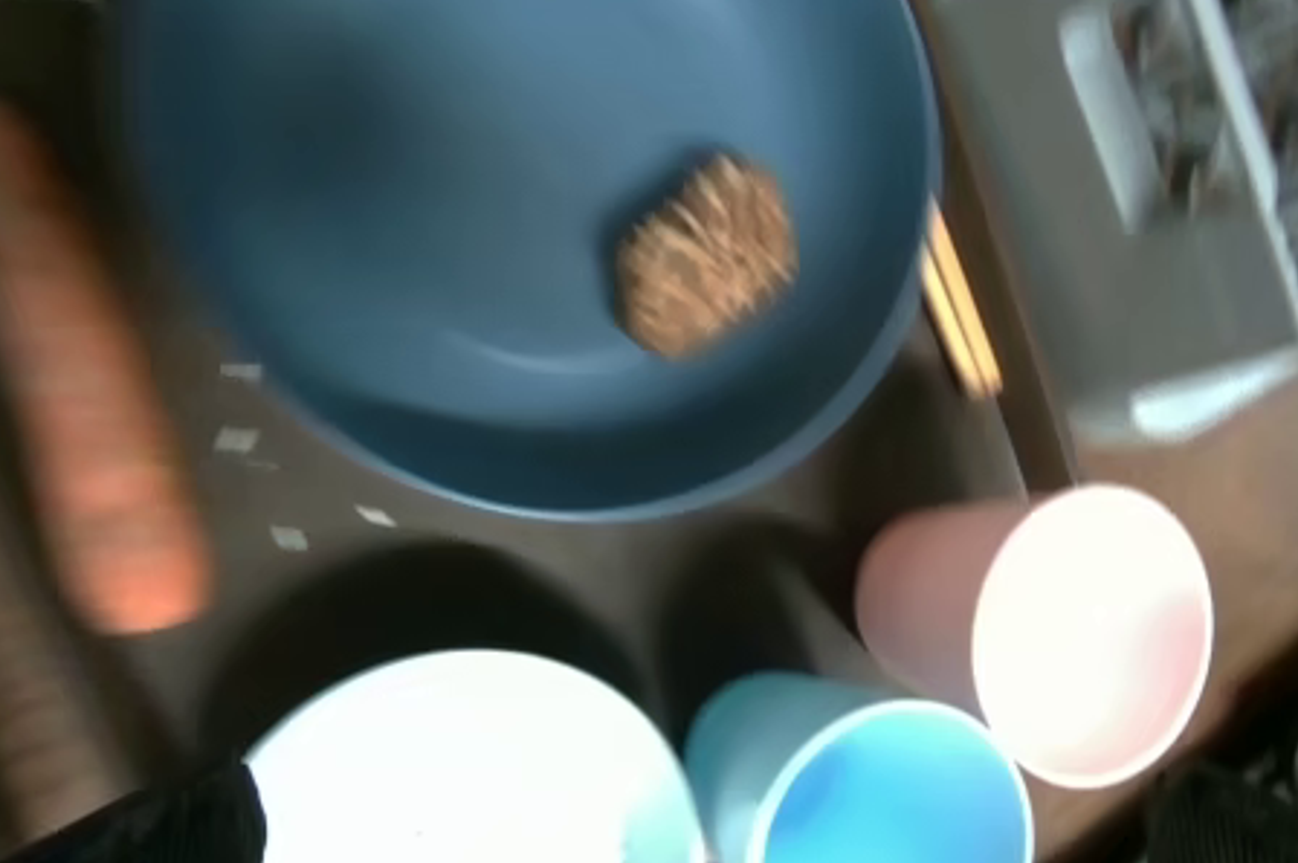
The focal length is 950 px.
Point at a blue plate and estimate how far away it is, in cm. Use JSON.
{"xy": [421, 120], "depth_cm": 26.4}
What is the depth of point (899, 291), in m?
0.26
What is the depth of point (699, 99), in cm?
29.1
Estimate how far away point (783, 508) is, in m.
0.30
